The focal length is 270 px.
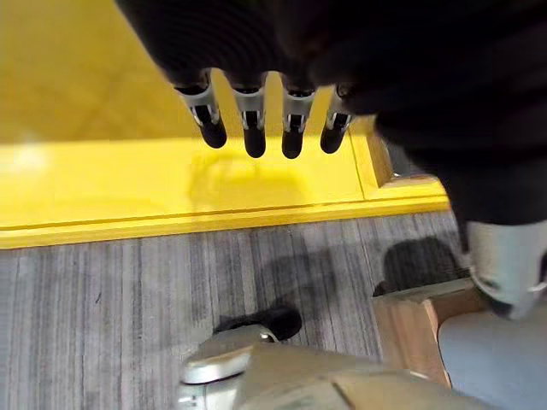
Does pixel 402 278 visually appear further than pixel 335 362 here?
Yes

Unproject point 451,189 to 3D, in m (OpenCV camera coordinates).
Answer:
(0.048, -0.009, 0.075)

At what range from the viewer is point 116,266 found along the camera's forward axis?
534 millimetres

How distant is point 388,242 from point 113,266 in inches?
22.91

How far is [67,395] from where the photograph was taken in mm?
468

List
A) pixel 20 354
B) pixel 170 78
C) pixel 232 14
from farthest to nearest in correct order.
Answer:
pixel 20 354, pixel 170 78, pixel 232 14

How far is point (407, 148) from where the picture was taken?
0.253 ft

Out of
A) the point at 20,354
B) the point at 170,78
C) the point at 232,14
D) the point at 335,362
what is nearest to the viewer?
the point at 232,14

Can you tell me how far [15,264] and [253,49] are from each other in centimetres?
67.6

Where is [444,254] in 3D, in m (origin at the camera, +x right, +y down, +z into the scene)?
(0.374, 0.074, 0.609)

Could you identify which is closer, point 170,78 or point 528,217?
point 528,217

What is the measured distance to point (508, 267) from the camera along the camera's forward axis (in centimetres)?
11.0

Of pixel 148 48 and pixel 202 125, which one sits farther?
pixel 202 125

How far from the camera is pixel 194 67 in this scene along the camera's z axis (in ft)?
0.283

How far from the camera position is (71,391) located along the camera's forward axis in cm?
47.0

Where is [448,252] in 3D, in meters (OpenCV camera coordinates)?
(0.385, 0.070, 0.611)

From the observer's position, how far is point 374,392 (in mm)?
115

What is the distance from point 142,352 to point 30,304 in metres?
0.228

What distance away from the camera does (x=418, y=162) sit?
0.082 meters

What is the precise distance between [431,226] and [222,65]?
0.656 m

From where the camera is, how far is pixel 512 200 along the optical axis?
0.066 metres

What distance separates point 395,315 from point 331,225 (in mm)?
219

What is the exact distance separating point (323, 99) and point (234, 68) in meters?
0.430
